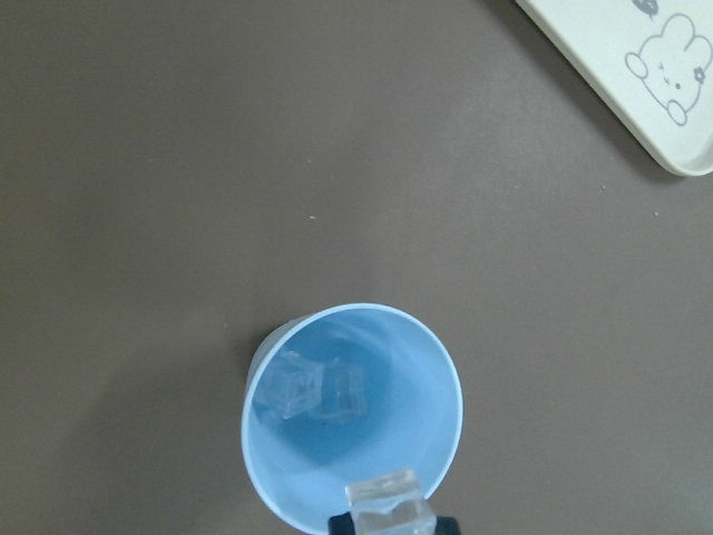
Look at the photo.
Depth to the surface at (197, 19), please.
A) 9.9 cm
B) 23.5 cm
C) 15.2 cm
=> B)
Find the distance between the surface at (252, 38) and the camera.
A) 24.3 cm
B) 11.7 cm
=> A)
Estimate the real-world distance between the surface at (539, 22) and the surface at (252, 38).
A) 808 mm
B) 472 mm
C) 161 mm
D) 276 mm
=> C)
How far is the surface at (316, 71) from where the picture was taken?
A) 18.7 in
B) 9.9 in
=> B)
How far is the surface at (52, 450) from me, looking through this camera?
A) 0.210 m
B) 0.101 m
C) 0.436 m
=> A)
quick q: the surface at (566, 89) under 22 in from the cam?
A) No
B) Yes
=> B)
